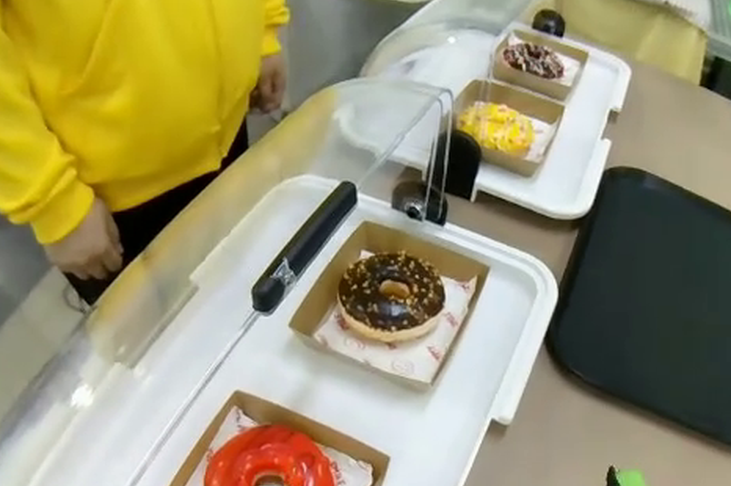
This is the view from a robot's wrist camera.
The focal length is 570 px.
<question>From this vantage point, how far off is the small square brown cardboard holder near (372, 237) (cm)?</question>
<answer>Close to 54.2 centimeters.</answer>
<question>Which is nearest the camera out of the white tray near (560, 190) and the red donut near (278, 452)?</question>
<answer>The red donut is nearer the lens.</answer>
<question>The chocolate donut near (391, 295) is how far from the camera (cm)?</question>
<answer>About 49.2 centimeters.</answer>
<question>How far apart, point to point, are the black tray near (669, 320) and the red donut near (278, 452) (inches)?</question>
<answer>Somewhere around 15.8 inches.</answer>
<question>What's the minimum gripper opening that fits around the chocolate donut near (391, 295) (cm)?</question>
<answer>Somewhere near 9.2 centimeters.</answer>
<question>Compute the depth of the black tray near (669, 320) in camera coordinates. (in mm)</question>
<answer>539 millimeters or so.</answer>
